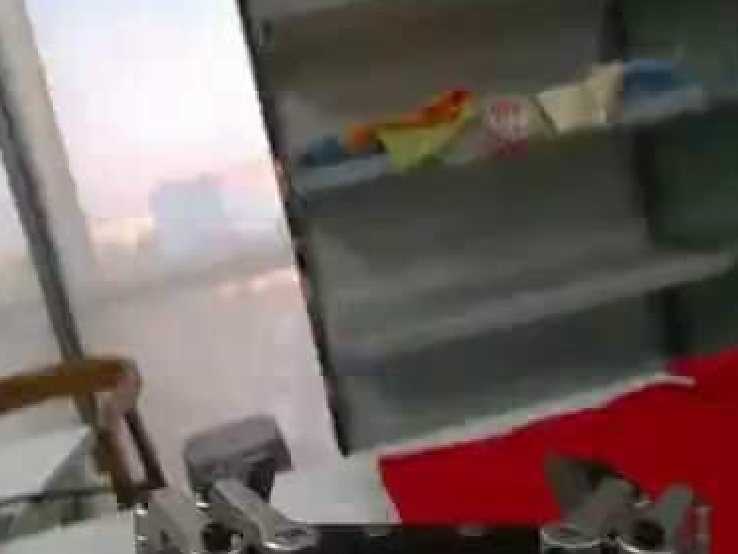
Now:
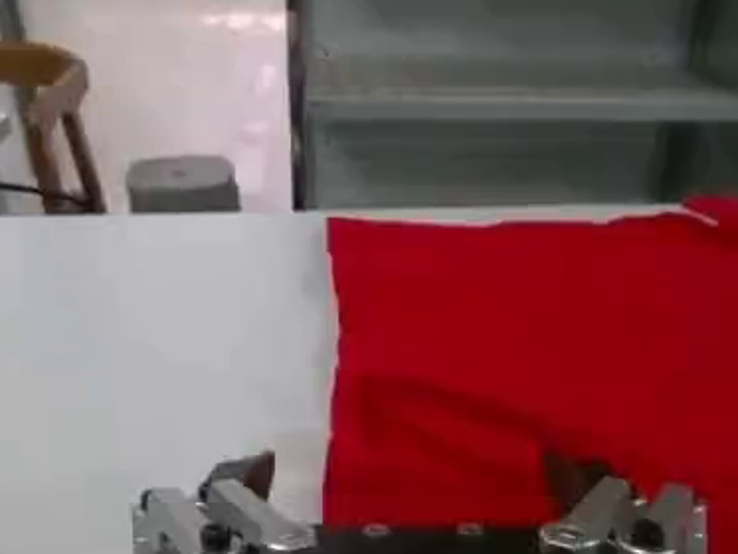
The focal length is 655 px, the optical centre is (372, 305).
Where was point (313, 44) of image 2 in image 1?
[328, 300]
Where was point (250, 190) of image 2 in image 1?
[295, 440]
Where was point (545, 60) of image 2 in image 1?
[529, 264]
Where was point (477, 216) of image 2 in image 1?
[498, 425]
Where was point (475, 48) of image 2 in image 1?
[466, 270]
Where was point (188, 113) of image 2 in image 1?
[229, 383]
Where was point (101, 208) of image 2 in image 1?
[166, 488]
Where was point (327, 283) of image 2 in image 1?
[387, 514]
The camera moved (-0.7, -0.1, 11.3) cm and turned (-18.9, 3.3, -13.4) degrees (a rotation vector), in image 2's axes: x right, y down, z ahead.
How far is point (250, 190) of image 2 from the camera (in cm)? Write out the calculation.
Same point in image 1: (295, 440)
Lens distortion: small
With the camera's turn undone = (295, 440) rotated by (18.9, -3.3, 13.4) degrees = (253, 198)
Parallax in y = 198 - 190 = 8 px, too small to triangulate
Estimated depth: about 181.8 cm
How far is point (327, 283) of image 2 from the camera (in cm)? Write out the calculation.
Same point in image 1: (387, 514)
Lens distortion: small
With the camera's turn undone = (387, 514) rotated by (18.9, -3.3, 13.4) degrees = (327, 287)
Parallax in y = 287 - 283 = 4 px, too small to triangulate
Estimated depth: about 43.5 cm
